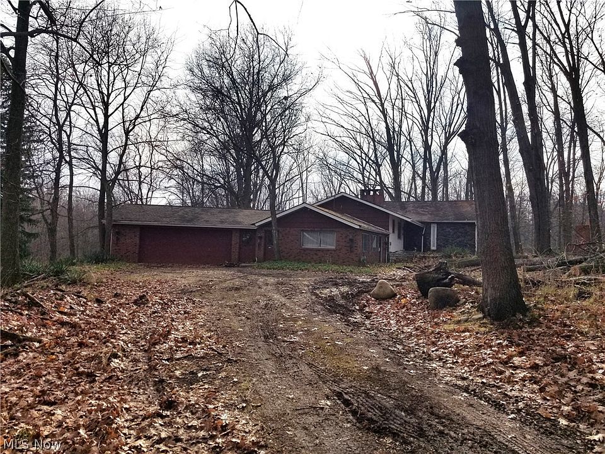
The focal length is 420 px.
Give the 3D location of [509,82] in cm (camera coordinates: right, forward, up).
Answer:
(823, 1659, 572)

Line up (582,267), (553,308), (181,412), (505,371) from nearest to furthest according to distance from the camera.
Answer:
1. (181,412)
2. (505,371)
3. (553,308)
4. (582,267)

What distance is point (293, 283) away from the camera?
15.2m

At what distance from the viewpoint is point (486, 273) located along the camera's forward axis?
8.06 metres

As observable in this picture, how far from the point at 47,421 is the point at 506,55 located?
62.8ft

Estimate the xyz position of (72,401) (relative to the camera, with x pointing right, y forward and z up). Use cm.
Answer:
(-269, 487, -204)

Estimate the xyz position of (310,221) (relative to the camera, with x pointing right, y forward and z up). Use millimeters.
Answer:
(484, 25672, 329)

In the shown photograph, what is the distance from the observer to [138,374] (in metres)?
5.95

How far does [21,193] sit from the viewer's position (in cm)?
1045

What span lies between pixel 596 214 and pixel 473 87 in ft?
28.2

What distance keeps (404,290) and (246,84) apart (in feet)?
66.9

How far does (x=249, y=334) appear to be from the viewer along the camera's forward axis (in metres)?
8.12

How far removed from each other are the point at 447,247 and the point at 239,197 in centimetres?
1745

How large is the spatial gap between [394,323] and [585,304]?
142 inches

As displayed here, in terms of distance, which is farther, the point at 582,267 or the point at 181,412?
the point at 582,267

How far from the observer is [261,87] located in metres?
28.2

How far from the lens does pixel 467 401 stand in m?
4.98

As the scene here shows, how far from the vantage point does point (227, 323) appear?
9008 millimetres

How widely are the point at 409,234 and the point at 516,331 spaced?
1103 inches

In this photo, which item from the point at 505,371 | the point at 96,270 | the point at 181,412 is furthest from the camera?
the point at 96,270

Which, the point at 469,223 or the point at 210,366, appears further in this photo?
the point at 469,223

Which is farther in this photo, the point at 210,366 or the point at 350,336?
the point at 350,336

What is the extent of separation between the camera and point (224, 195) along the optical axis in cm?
4369
